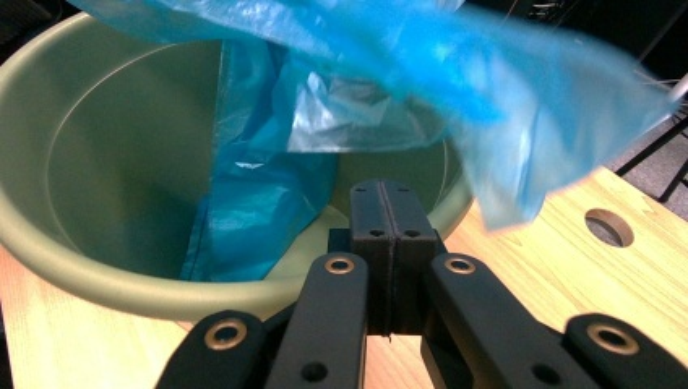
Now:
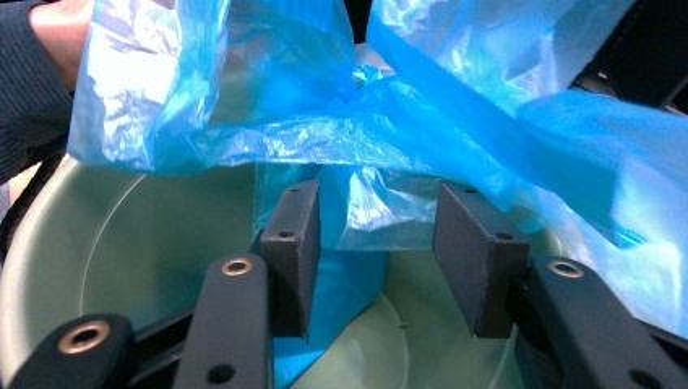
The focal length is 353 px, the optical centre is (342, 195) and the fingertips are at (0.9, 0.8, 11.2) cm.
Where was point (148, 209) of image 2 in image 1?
[117, 103]
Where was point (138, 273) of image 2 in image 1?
[102, 176]
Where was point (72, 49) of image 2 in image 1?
out of view
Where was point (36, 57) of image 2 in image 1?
out of view
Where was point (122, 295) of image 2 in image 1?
[86, 199]
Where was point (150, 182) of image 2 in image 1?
[123, 71]
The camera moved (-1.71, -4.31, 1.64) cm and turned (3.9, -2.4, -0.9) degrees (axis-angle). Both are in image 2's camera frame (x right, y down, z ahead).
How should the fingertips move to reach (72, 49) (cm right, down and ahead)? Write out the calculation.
Match in image 1: out of view, so can't triangulate
Depth ~ 22.2 cm
Right of the camera ~ -17.2 cm
Down from the camera ~ -9.3 cm
Offset = (right, down, depth) - fingertips = (-17.2, -9.3, 22.2) - (0.9, 0.8, 11.2) = (-18.1, -10.1, 11.0) cm
Is that point where the fingertips would close? no
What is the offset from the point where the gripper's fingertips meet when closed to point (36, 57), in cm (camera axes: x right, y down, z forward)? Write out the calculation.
Match in image 1: out of view, so can't triangulate
Depth ~ 22.2 cm
Right of the camera ~ -19.4 cm
Down from the camera ~ -8.8 cm
Offset = (right, down, depth) - fingertips = (-19.4, -8.8, 22.2) - (0.9, 0.8, 11.2) = (-20.3, -9.6, 11.0) cm
Is that point where the fingertips would close? no
